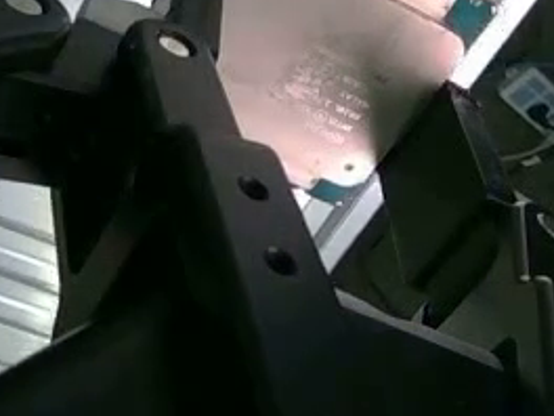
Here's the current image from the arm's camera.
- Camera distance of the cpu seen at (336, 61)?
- 14.3 cm
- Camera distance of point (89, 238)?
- 10.1 cm
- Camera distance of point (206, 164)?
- 8.5 cm
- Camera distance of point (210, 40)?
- 11.9 cm
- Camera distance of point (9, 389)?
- 6.6 cm
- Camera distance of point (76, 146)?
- 10.5 cm
